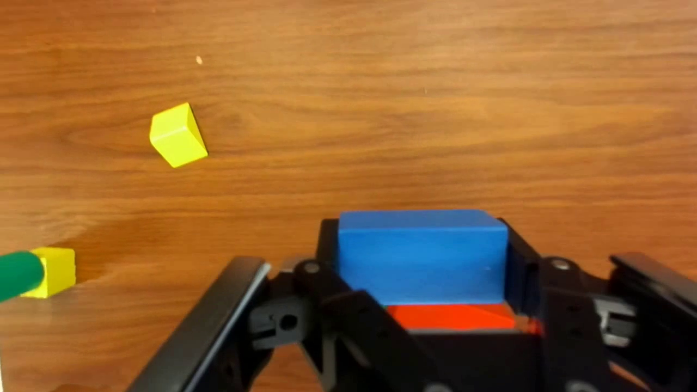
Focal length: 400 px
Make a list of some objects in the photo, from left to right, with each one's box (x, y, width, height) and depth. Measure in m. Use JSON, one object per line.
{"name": "yellow block", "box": [21, 247, 55, 51], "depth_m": 0.303}
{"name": "yellow block", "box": [150, 103, 58, 64], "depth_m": 0.285}
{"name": "red block", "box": [387, 304, 129, 27], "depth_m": 0.286}

